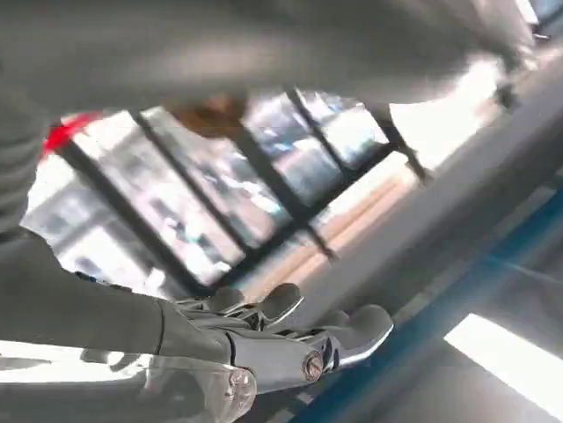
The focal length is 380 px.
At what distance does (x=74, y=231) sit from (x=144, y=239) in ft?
2.06

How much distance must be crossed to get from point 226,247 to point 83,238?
1.27 metres

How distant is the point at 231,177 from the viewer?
10.266 ft

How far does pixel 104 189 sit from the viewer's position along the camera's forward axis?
127.03 inches

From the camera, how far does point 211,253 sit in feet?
10.42

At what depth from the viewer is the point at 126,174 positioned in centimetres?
319.0

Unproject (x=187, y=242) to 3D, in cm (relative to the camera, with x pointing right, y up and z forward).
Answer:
(-78.6, -26.2, 319.0)

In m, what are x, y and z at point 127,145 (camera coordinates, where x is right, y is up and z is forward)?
(-1.290, 0.551, 3.187)

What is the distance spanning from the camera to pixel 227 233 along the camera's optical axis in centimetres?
315.2

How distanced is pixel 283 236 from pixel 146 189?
121.9 centimetres

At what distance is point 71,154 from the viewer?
125.95 inches

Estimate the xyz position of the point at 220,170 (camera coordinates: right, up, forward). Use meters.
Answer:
(-0.504, 0.337, 3.140)

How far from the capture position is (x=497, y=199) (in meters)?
2.52

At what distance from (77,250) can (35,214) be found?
18.75 inches

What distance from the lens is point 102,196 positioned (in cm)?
323.7

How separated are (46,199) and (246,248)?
70.56 inches

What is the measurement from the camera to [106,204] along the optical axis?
3235 mm
